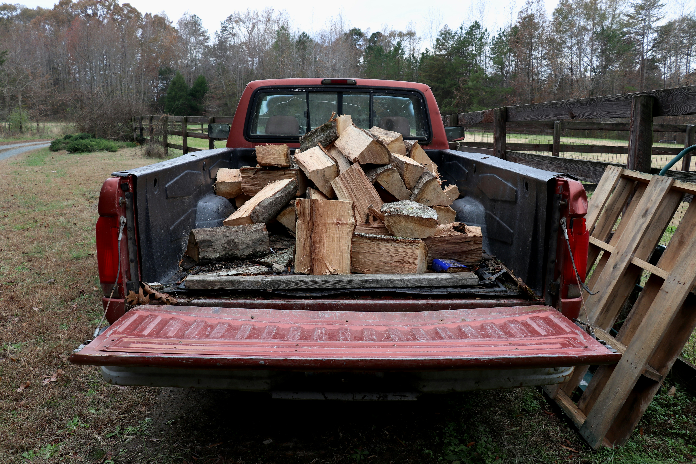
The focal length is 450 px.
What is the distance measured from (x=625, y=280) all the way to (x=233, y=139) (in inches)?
125

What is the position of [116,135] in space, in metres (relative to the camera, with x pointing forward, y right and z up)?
(21.61, -11.09, 4.62)

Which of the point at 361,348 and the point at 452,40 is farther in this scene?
the point at 452,40

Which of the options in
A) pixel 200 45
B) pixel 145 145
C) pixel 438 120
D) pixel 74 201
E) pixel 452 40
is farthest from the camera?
pixel 200 45

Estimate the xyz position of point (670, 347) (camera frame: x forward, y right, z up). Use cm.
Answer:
(226, 161, -58)

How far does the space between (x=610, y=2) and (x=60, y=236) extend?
1462 inches

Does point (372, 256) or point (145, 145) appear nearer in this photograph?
point (372, 256)

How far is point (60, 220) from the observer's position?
6.84m

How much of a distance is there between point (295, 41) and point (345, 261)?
48805 mm

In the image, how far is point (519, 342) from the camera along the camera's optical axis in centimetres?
165

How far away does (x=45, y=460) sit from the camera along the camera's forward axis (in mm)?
2111

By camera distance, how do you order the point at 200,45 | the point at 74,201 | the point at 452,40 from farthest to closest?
the point at 200,45
the point at 452,40
the point at 74,201

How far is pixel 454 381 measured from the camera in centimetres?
173

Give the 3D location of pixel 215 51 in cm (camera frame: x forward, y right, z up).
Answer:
(5178, -1516, 2068)

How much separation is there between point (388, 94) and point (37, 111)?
35965mm

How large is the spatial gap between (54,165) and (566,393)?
1537 cm

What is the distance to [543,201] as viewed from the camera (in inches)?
77.8

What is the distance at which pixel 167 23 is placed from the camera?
62.6 metres

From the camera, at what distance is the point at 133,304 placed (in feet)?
6.39

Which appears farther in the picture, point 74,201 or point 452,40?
point 452,40

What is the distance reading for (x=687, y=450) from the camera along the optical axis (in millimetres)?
2219

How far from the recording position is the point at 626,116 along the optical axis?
11.4ft

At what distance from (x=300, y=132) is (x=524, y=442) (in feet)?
9.70
